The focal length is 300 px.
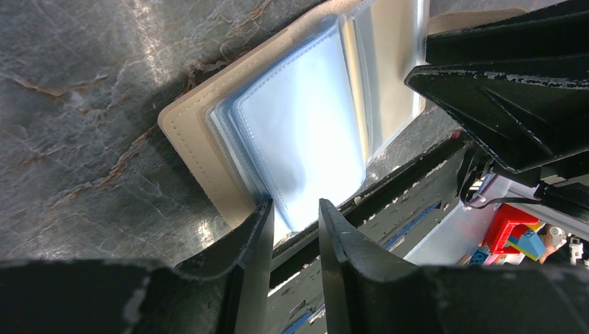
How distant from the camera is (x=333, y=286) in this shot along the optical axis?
84mm

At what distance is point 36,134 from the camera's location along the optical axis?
8.0 cm

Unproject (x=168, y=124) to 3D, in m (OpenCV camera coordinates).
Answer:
(-0.043, -0.014, 0.097)

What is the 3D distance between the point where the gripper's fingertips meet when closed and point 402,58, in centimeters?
10.7

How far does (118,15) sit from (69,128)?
0.034 metres

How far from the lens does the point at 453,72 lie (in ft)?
0.488

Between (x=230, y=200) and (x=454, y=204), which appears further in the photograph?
(x=454, y=204)

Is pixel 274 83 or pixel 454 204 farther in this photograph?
pixel 454 204

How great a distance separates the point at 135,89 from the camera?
0.299 feet

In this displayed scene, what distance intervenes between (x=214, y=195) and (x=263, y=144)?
0.029 metres

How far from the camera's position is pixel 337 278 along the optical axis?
0.245 ft

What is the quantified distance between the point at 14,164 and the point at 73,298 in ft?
0.240

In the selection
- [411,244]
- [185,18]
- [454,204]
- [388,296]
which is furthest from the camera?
[454,204]

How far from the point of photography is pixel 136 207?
0.353 ft

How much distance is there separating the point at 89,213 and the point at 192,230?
4.1cm

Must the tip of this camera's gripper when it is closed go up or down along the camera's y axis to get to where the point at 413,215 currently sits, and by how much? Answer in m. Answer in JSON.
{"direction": "down", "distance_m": 0.032}

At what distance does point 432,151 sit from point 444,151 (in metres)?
0.032

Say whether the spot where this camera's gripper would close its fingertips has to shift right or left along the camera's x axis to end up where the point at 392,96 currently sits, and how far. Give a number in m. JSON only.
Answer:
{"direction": "right", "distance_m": 0.059}

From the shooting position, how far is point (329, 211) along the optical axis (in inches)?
4.73

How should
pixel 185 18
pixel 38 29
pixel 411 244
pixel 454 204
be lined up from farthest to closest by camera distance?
1. pixel 454 204
2. pixel 411 244
3. pixel 185 18
4. pixel 38 29

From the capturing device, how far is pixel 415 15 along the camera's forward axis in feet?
0.543

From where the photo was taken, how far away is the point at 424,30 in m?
0.180

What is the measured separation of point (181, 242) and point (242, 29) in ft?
0.292

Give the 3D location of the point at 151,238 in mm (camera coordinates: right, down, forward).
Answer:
(-58, 27, 118)

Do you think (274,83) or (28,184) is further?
(274,83)

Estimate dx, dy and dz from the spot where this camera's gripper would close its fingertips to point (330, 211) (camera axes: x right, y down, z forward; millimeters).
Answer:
(14, -1, -29)

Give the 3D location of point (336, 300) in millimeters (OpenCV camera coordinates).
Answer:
(10, 34, 77)
